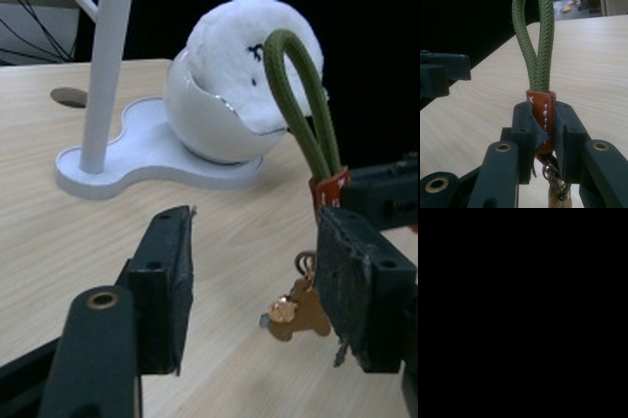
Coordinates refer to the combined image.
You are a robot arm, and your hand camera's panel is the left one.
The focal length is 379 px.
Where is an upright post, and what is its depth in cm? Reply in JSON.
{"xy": [105, 79], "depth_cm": 27.1}
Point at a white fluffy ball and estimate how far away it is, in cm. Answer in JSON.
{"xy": [241, 59], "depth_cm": 35.3}
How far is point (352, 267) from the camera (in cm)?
8.1
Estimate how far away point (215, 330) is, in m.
0.26
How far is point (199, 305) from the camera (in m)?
0.27
